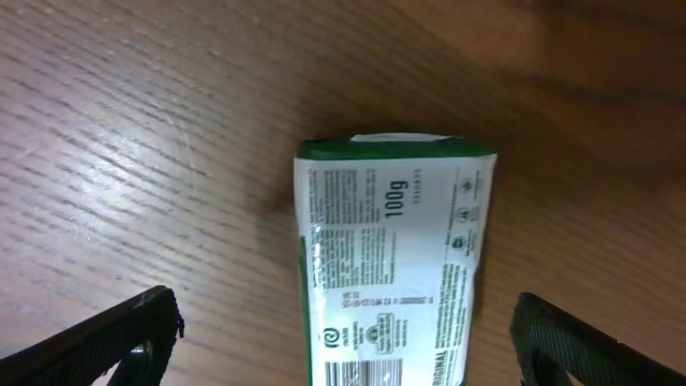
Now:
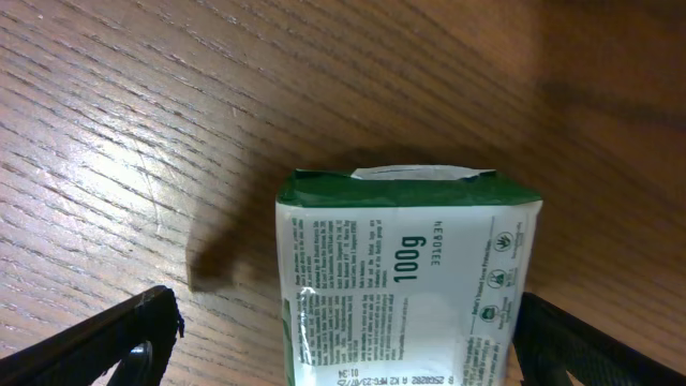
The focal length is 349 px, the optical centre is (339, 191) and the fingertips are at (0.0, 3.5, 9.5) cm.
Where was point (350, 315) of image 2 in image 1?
[352, 246]
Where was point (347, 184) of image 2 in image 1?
[349, 144]
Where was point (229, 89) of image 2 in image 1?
[252, 76]
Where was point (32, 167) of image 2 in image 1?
[92, 141]
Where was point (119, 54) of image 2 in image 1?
[165, 48]
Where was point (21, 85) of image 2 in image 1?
[87, 74]
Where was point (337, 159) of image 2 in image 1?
[339, 130]
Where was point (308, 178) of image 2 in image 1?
[318, 142]
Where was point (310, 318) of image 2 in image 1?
[321, 249]
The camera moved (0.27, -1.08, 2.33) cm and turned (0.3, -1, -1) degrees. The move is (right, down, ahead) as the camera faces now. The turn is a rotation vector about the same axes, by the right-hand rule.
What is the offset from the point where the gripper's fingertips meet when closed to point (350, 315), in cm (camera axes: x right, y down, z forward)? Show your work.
Same point in image 1: (352, 246)
Lens distortion: small
Corrected for the turn = (352, 246) rotated by (-0.3, 1, 1) degrees = (357, 248)
Shift in y = 248 - 315 = -67 px
Pixels from centre = 248 - 191 = 57 px
Depth = (focal length * move down - pixels from centre * move ahead) / shift = (349 * (-1.08) - 57 * 2.33) / (-67) = (-376.92 - 132.81) / (-67) = -509.73 / (-67) = 7.6 cm
Right of the camera = (x - centre x) * depth / focal length = (350 - 339) * 7.6 / 349 = 0.2 cm
Down from the camera = (y - centre y) * depth / focal length = (315 - 191) * 7.6 / 349 = 2.7 cm
From the fingertips = (right, down, depth) - fingertips = (0.2, 2.7, 7.6) - (0.0, 3.5, 9.5) = (0.2, -0.8, -1.9) cm
Between the fingers? maybe
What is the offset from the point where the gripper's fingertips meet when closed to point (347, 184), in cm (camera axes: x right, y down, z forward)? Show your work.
Same point in image 1: (349, 144)
Lens distortion: small
Corrected for the turn = (349, 144) rotated by (-0.3, 1, 1) degrees = (356, 146)
Shift in y = 146 - 184 = -38 px
Pixels from centre = 146 - 191 = -45 px
Depth = (focal length * move down - pixels from centre * move ahead) / shift = (349 * (-1.08) - (-45) * 2.33) / (-38) = (-376.92 - (-104.85)) / (-38) = -272.07 / (-38) = 7.2 cm
Right of the camera = (x - centre x) * depth / focal length = (347 - 339) * 7.2 / 349 = 0.2 cm
Down from the camera = (y - centre y) * depth / focal length = (184 - 191) * 7.2 / 349 = -0.1 cm
From the fingertips = (right, down, depth) - fingertips = (0.2, -0.1, 7.2) - (0.0, 3.5, 9.5) = (0.2, -3.6, -2.3) cm
Between the fingers? no
